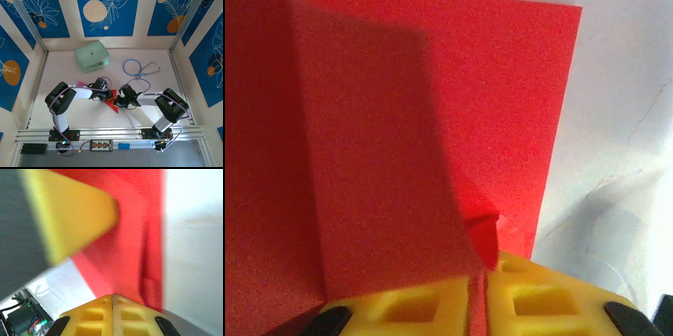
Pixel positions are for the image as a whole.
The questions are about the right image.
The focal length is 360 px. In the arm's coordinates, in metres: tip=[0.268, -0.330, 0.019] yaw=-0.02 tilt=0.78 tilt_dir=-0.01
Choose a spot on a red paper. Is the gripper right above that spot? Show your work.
Red paper: at (479, 81)
Where the gripper would land: (471, 264)
Gap right in the image ≈ 0.002 m
Gap up in the image ≈ 0.050 m
Image right, in the arm's axes = (cos(yaw), sin(yaw)) = (cos(-0.02), sin(-0.02)) = (1.000, -0.020)
Image up, in the arm's axes = (-sin(yaw), cos(yaw)) = (0.020, 1.000)
Move = gap right × image right + gap up × image up = 0.002 × (1.000, -0.020) + 0.050 × (0.020, 1.000) = (0.003, 0.050) m
New position = tip + move = (0.268, -0.330) + (0.003, 0.050) = (0.271, -0.280) m
Length of the move = √(0.003² + 0.050²) = 0.050 m
Lined up (within 0.02 m)? 0.050 ≥ 0.02, so no
